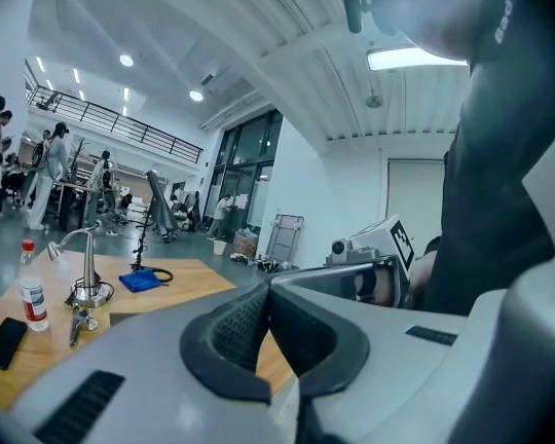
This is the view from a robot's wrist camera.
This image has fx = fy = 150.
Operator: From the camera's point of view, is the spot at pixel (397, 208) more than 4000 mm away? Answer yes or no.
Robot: no
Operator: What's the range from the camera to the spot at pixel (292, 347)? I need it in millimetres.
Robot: 83 mm
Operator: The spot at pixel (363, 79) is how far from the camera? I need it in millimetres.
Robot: 1229 mm
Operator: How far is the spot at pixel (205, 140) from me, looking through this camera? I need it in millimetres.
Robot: 5586 mm
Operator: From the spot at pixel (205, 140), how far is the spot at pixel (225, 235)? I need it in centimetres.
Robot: 424.0 cm
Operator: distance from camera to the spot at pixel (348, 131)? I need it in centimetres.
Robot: 226.3 cm
